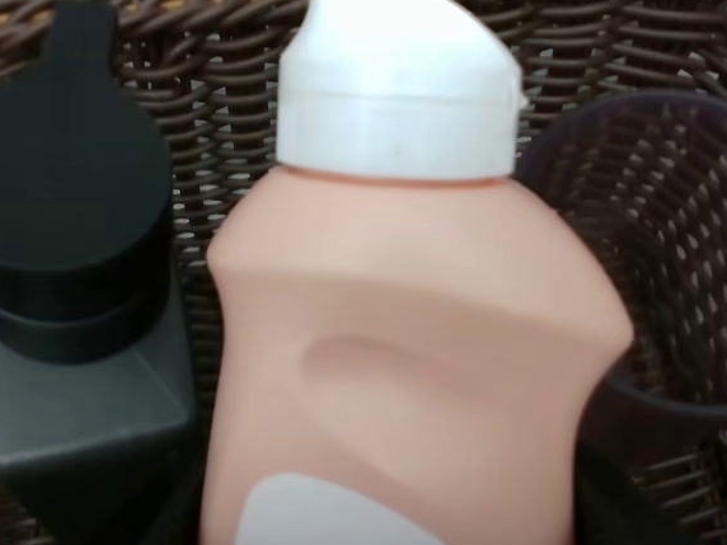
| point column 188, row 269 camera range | 0.269 meters. |
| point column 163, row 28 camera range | 0.219 meters. |
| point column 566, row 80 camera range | 0.266 meters. |
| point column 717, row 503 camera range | 0.261 meters. |
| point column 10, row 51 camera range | 0.212 meters. |
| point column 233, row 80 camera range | 0.237 meters. |
